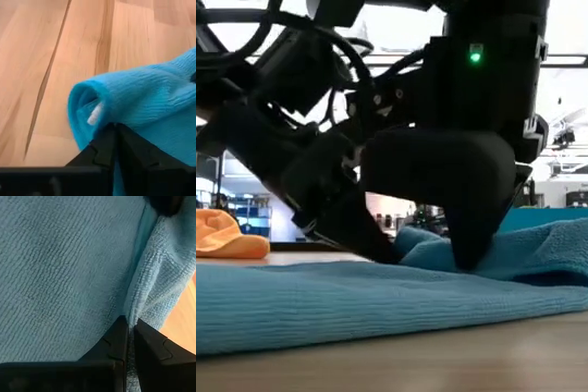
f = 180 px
Question: Work out how the tool tip must move in its own frame to touch the towel @ (36, 277). (Unit: mm) Tell me briefly.
Answer: Looks like 54 millimetres left, 31 millimetres up and 5 millimetres back.

